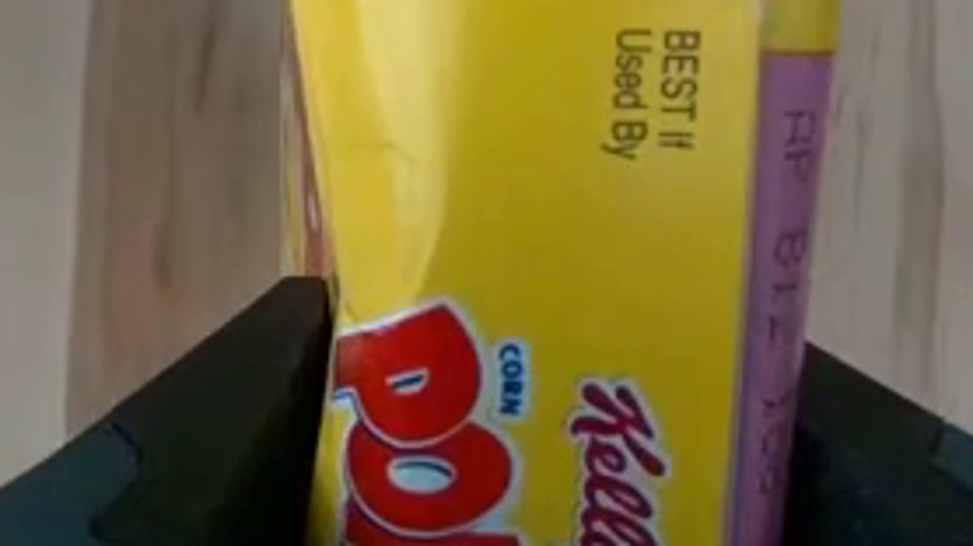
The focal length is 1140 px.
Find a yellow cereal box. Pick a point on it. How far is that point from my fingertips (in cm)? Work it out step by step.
Where the fingertips would meet: pixel (505, 334), depth: about 11.0 cm
Yellow cereal box: pixel (568, 33), depth: about 6.3 cm
Forward = object depth - fingertip depth = 6.3 - 11.0 = -4.7 cm
Right of the fingertips: about -0.1 cm
Down from the fingertips: about -2.5 cm
Total distance = sqrt(forward^2 + right^2 + down^2) = sqrt((-4.7)^2 + (-0.1)^2 + (-2.5)^2) = 5.3 cm
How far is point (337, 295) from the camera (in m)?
0.070
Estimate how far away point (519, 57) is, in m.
0.064
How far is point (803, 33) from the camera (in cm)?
6.5
